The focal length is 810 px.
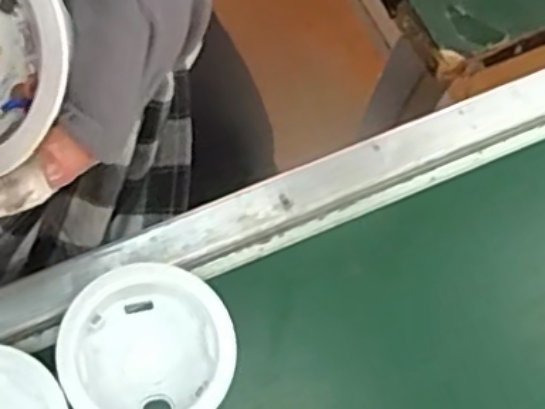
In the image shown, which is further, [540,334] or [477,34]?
[477,34]

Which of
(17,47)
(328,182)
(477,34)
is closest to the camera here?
(17,47)

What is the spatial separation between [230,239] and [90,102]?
6.51 inches

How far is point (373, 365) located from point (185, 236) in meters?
0.102

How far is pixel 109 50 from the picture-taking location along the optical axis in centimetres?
22.0

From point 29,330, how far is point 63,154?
0.149 metres

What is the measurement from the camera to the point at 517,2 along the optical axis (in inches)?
18.90

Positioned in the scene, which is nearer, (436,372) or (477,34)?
(436,372)

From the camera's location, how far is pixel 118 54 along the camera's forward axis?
0.221m

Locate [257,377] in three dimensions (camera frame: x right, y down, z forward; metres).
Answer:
(-0.007, 0.075, 0.355)

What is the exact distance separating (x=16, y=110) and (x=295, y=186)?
180 millimetres

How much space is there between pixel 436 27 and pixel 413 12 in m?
0.016

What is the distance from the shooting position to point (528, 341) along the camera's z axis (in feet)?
1.245

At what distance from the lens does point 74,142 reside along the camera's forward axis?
0.722ft

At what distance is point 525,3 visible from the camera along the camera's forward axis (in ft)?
1.577

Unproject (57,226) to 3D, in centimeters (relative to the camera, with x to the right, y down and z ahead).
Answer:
(-12.2, 1.2, 44.8)

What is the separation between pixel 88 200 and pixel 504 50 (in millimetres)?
256

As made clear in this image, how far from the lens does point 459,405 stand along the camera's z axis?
14.43 inches

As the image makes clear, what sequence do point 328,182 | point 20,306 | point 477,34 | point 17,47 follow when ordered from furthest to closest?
point 477,34 → point 328,182 → point 20,306 → point 17,47

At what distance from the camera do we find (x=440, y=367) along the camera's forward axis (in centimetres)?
37.3

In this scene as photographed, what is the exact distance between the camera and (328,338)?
14.56 inches

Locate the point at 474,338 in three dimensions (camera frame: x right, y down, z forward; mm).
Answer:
(90, 60, 379)
